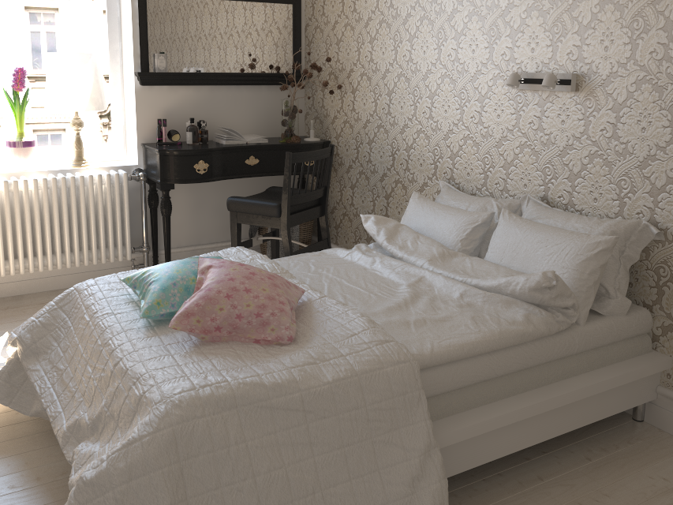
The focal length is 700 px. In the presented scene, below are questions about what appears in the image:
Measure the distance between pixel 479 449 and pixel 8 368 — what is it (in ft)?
5.39

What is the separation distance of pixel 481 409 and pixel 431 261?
29.4 inches

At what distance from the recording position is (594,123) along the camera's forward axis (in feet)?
8.63

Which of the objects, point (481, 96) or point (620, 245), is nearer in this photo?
point (620, 245)

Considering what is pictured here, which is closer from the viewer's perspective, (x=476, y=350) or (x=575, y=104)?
(x=476, y=350)

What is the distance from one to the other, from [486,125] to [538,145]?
1.08 ft

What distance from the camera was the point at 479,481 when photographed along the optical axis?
2258mm

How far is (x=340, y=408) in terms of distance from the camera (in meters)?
1.81

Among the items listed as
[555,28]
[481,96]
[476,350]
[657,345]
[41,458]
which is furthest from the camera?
[481,96]

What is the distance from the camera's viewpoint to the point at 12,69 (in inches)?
154

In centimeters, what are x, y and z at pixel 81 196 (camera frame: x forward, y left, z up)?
(388, 141, 31)

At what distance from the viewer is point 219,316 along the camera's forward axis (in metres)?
2.01

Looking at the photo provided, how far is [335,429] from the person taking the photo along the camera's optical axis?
1.80 meters

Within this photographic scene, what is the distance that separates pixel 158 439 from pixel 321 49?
3225 mm

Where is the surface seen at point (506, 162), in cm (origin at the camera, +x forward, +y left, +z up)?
(306, -76, 40)

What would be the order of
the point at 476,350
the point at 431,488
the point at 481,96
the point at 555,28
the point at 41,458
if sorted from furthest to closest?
the point at 481,96 → the point at 555,28 → the point at 41,458 → the point at 476,350 → the point at 431,488

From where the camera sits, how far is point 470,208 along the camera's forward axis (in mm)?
3052

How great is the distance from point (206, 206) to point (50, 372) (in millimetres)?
2189

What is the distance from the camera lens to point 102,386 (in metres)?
1.99

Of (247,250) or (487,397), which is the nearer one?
(487,397)

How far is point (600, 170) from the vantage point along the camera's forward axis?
264cm

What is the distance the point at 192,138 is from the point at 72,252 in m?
0.94

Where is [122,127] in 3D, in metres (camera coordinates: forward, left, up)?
(4.29, 1.33, 0.78)
